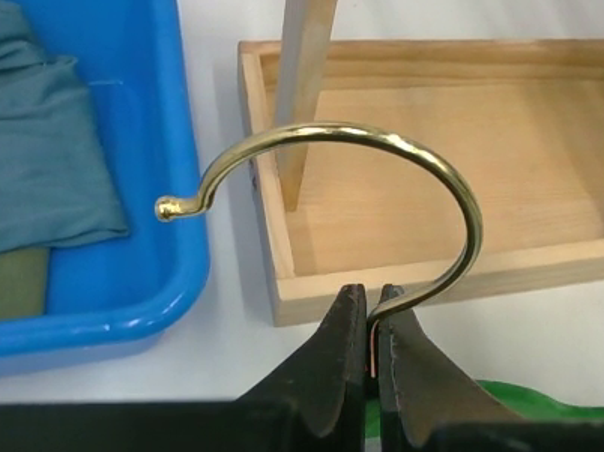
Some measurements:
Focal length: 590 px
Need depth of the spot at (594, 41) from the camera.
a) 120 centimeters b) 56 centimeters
b) 56 centimeters
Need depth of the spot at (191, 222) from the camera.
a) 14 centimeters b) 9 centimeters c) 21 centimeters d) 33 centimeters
d) 33 centimeters
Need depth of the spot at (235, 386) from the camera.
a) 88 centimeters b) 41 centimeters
b) 41 centimeters
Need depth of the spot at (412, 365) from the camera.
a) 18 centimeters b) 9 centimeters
b) 9 centimeters
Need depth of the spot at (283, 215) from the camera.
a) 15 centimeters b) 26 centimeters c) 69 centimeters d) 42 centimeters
d) 42 centimeters
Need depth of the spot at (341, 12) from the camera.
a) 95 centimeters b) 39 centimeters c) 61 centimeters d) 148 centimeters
c) 61 centimeters
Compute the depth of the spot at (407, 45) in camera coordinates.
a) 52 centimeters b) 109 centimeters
a) 52 centimeters
